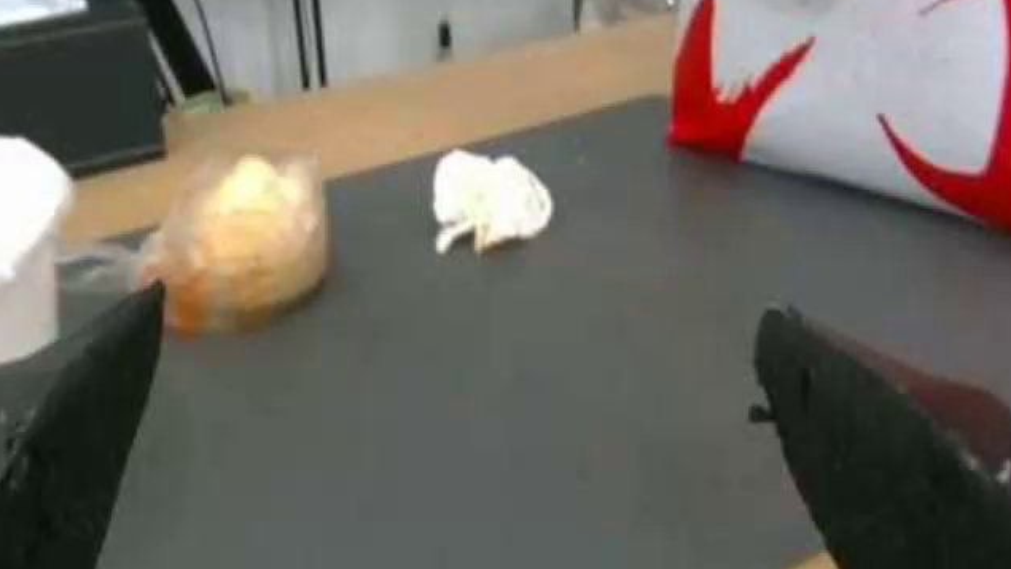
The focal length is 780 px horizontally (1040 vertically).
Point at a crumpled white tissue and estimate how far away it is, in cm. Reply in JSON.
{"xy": [492, 200], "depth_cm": 44.3}
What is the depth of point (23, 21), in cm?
63.3
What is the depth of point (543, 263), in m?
0.419
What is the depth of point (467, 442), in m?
0.302
